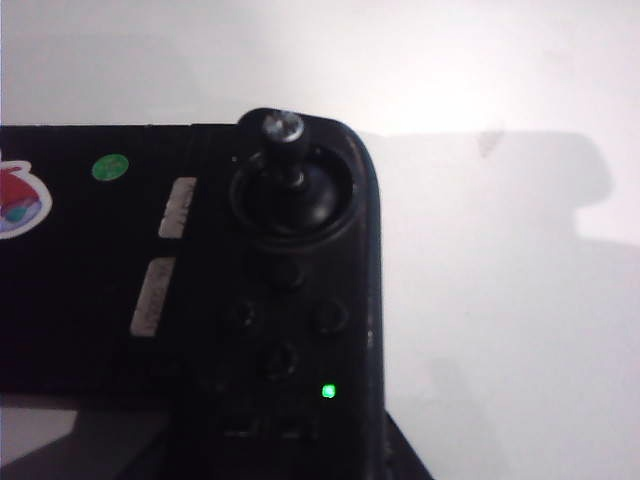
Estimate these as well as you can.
### Which sits further from the lens, the surface at [622, 156] or the surface at [46, 454]? Tell me briefly.
The surface at [622, 156] sits farther back.

### Tell me the distance from the viewpoint to the surface at [56, 201]. Measure in cm. Tell me briefly.
It's 12.8 cm away.

### Estimate how far from the lens the surface at [4, 42] is. Measure in cm. Tell me briefly.
It's about 21.6 cm away.

### The surface at [444, 199] closer than 40 cm to the lens?
Yes.

### So how far is the surface at [622, 156] from the surface at [444, 199] in cm? Tell me briefly.
They're about 6.7 cm apart.

### Work out how far the surface at [159, 366] is from the camera's viewpoint. Measure in cm. Tell me briefly.
Maybe 9.7 cm.

